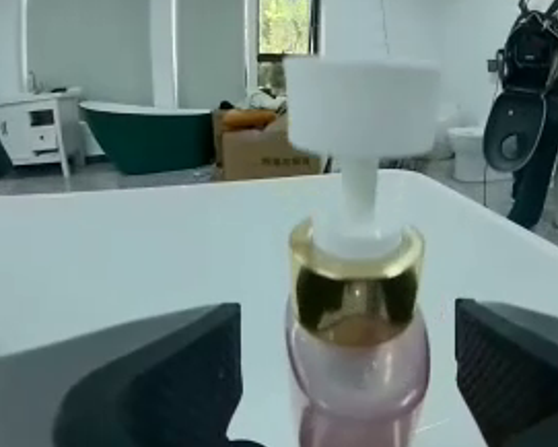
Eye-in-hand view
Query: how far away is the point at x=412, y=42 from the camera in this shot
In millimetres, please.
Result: 3038 millimetres
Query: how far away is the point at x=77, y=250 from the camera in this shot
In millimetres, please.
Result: 548 millimetres
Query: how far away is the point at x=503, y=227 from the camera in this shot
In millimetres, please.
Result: 486 millimetres
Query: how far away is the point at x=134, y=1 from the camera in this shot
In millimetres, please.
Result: 2628 millimetres
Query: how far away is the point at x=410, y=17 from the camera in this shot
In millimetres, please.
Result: 2901 millimetres
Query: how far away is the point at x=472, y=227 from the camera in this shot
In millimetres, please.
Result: 531 millimetres
